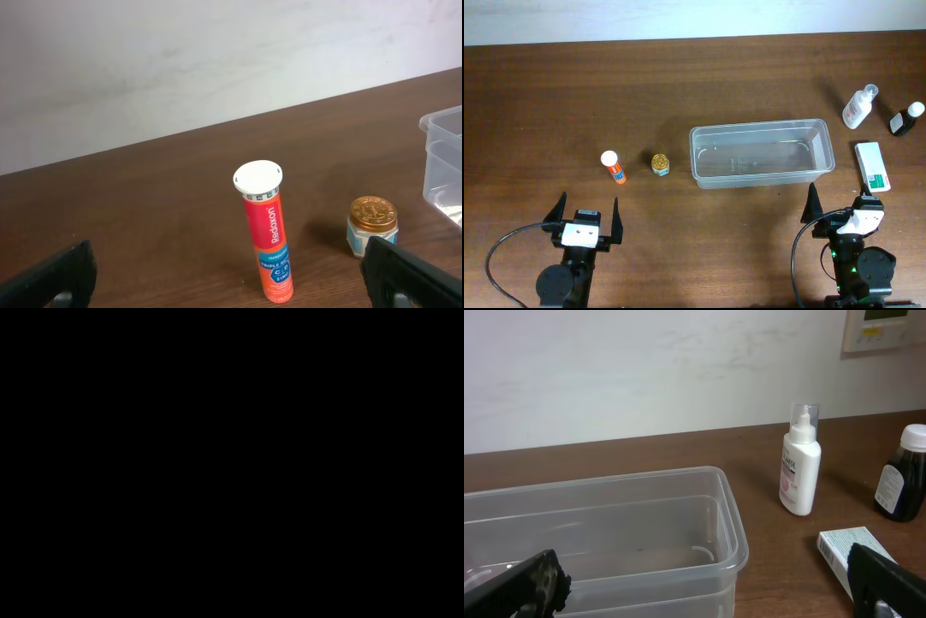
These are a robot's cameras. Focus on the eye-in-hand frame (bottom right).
Looking through the camera, the white pump bottle seen at (800, 464) is about 13in away.
From where the picture was taken, the white-green box seen at (838, 542) is about 11in away.
Measured along the approach axis, the fingertips are short of the dark bottle seen at (905, 477) by 8in.
To bring the tool in line with the dark bottle seen at (905, 477), nudge it right.
